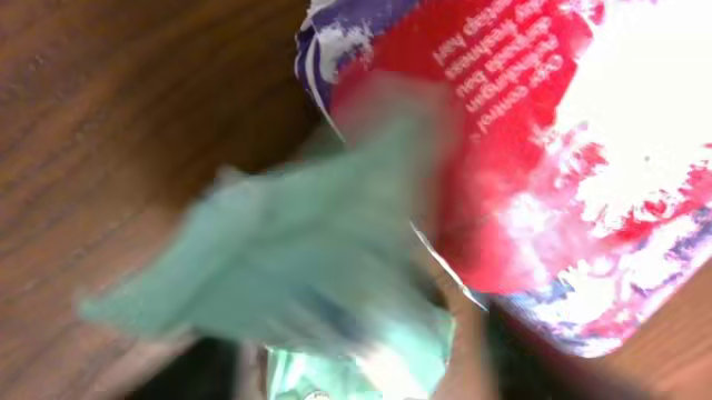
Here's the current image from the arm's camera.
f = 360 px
What translation, sideways and vertical only, points the jaws at the green packet at x=300, y=256 (cm)? Format: JSON Count right and down as positive.

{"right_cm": -1.3, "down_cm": -1.9}

What distance separates the green packet at x=300, y=256 from the camera (cm)? Format: JSON

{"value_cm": 9.3}

